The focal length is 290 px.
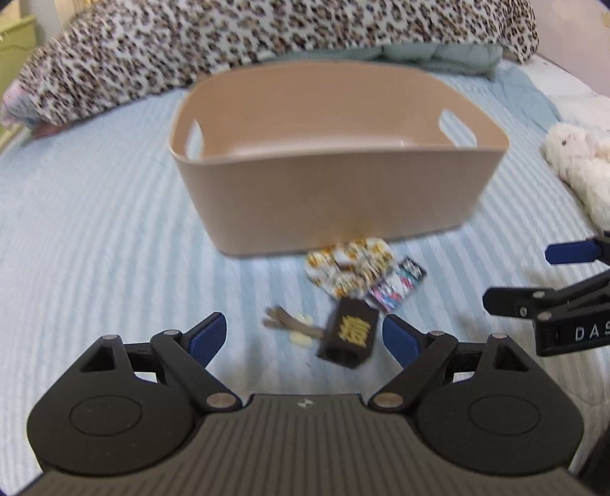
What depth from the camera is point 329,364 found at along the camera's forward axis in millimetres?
198

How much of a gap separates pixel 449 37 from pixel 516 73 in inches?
9.88

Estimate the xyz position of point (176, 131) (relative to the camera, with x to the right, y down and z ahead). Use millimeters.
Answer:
(-101, -91, 191)

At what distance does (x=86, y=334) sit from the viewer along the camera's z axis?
20.0 centimetres

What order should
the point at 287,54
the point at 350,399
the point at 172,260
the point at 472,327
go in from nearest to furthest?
1. the point at 350,399
2. the point at 472,327
3. the point at 172,260
4. the point at 287,54

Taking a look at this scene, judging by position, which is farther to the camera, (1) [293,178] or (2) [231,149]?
(2) [231,149]

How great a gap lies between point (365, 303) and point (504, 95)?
0.70 m

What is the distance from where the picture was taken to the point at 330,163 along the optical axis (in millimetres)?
171

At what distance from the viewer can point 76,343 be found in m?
0.19

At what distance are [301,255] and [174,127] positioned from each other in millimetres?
155

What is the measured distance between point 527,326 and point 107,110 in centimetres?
85.0

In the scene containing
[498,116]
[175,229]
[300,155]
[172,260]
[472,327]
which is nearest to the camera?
[300,155]

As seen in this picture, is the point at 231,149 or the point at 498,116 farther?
the point at 498,116

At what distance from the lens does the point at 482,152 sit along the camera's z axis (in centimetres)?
18.2

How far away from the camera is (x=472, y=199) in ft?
0.78

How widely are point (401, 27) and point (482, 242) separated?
0.52m

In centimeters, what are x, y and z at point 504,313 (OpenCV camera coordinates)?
(12.0, 3.9, 13.9)

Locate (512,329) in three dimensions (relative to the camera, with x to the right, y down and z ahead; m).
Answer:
(0.185, 0.072, 0.199)

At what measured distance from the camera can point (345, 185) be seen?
0.19 meters

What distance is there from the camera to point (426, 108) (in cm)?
31.7

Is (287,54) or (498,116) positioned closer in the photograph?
(498,116)

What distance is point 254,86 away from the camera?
294 mm

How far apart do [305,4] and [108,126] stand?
0.47 metres
